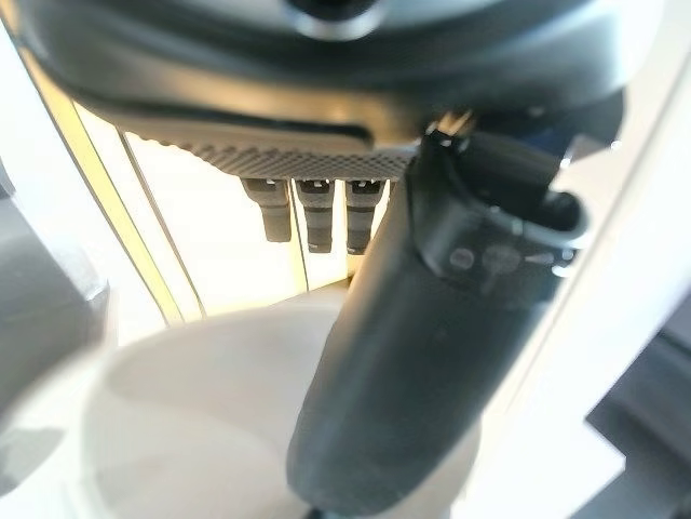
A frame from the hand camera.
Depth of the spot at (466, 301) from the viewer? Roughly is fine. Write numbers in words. Two inches.
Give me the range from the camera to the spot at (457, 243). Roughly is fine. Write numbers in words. Two inches.
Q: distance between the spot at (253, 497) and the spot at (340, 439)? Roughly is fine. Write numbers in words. Three inches.
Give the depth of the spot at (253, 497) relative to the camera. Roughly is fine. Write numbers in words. Five inches.
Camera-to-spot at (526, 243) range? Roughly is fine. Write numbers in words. Two inches.
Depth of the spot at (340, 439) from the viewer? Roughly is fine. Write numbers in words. Three inches.
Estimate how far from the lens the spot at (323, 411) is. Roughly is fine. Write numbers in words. Three inches.
